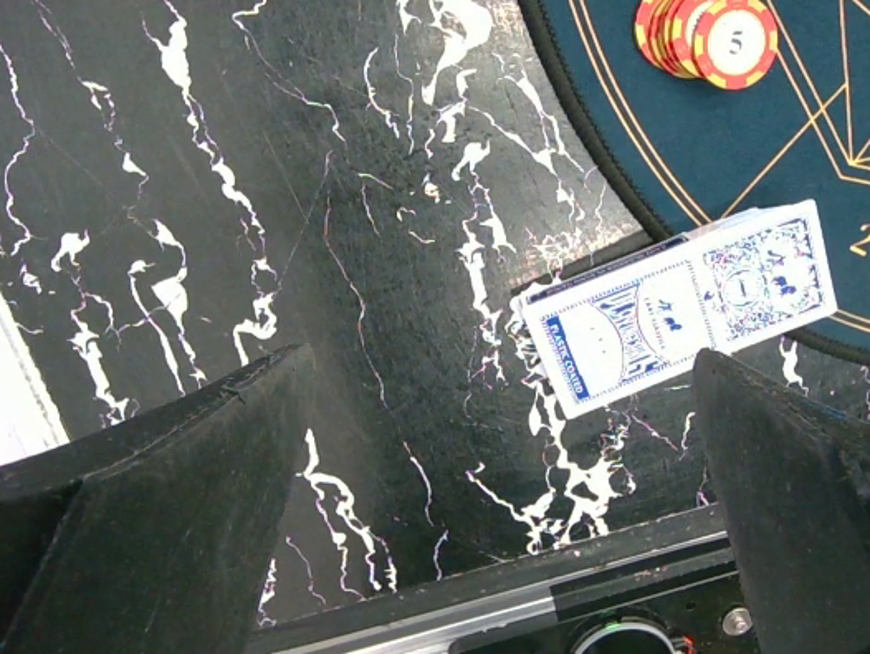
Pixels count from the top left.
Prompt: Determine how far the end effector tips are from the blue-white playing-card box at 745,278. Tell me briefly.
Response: The distance separating the blue-white playing-card box at 745,278 from the fingertips is 8.1 in.

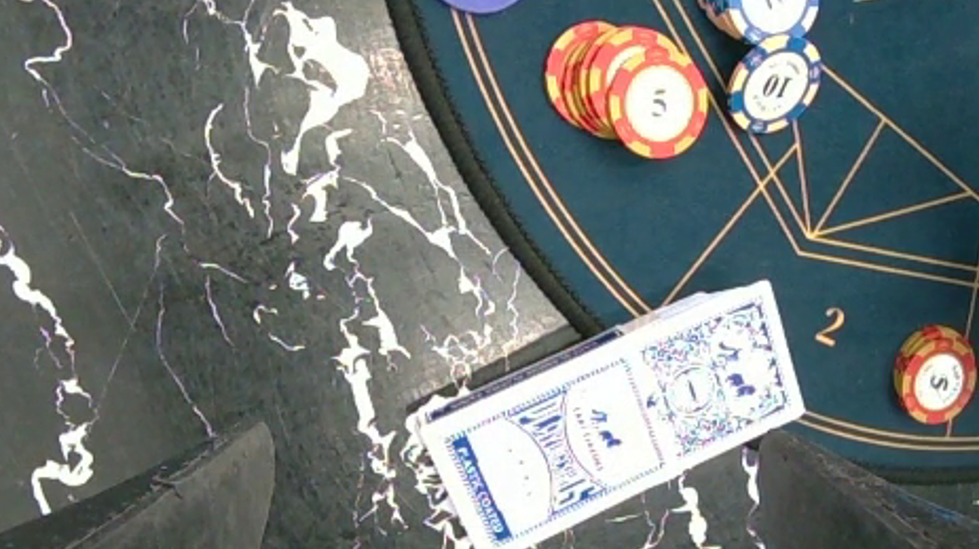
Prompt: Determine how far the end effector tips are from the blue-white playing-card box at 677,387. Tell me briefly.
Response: The distance separating the blue-white playing-card box at 677,387 from the fingertips is 7.6 in.

